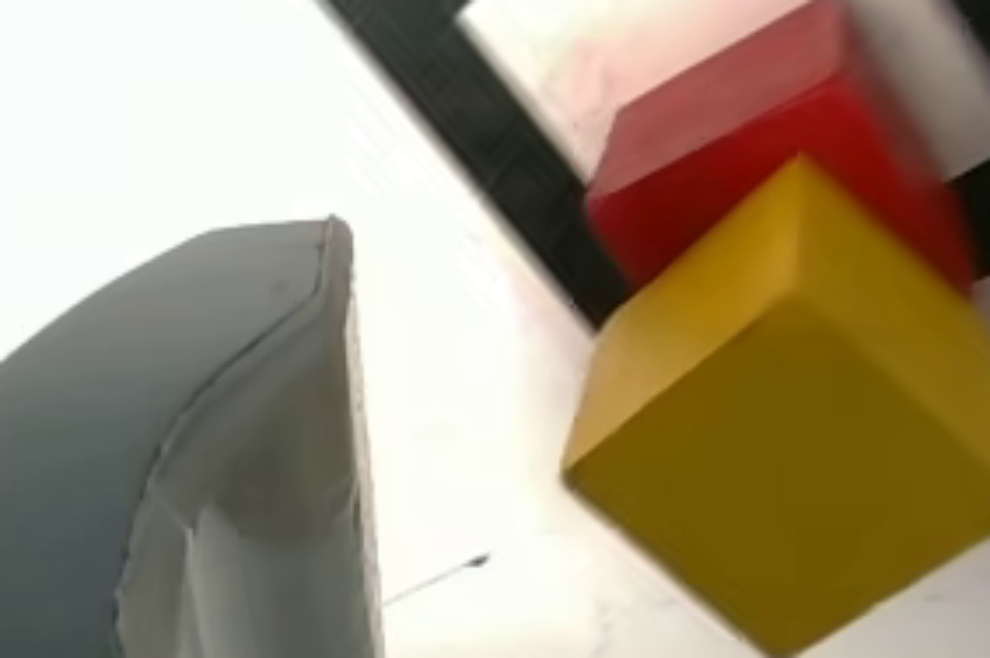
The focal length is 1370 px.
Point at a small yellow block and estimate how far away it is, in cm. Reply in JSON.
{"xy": [795, 432], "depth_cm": 15.7}
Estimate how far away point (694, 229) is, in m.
0.193
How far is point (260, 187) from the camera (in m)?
0.257
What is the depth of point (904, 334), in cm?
16.2
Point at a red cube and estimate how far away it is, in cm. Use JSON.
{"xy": [795, 89], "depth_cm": 18.4}
